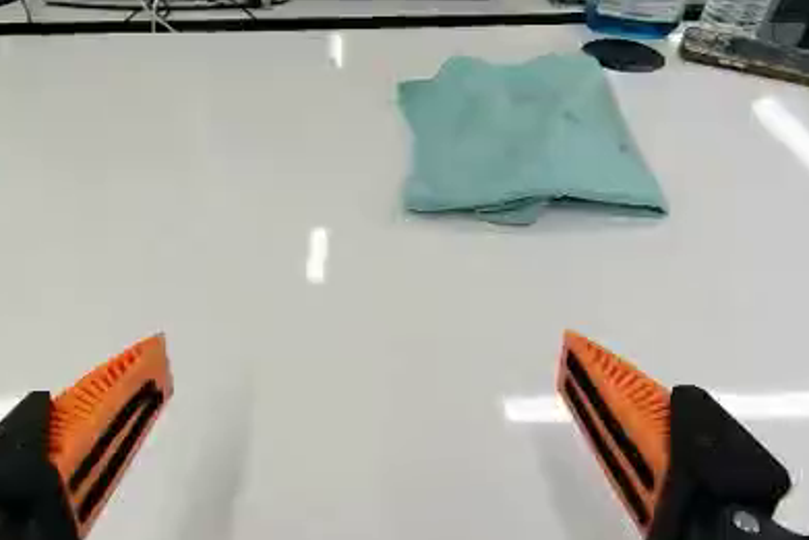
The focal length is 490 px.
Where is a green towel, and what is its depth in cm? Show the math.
Pixel: (530, 139)
Edge pixels: (410, 142), (629, 133)
Apparent size = sqrt((629 - 410)^2 + (142 - 133)^2) = 219 px
True size: about 18.5 cm
Depth = focal length * true size / apparent size = 490 * 18.5 / 219 = 41.4 cm
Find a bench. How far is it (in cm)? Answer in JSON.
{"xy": [92, 222], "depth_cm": 36.2}
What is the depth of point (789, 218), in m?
0.363
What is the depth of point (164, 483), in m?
0.228
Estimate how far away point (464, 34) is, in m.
0.620
